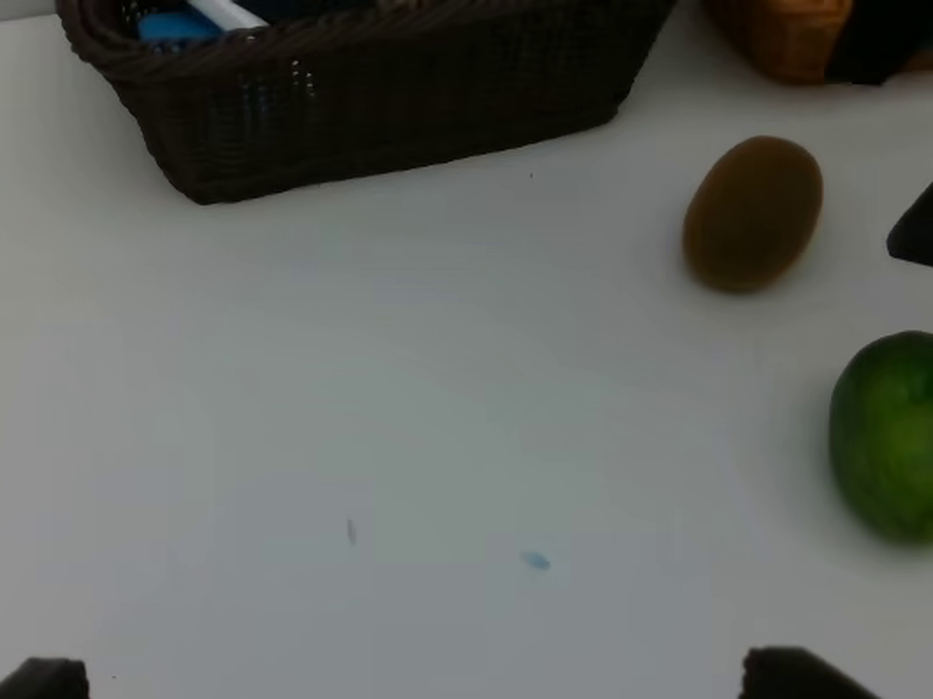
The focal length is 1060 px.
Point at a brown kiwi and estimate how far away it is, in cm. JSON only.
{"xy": [754, 209], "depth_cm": 46.6}
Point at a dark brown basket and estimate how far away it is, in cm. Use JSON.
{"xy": [345, 95], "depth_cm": 47.8}
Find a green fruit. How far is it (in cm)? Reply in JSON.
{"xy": [884, 399], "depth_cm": 38.6}
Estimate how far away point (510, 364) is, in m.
0.467
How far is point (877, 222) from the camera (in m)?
0.529
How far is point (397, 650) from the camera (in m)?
0.383
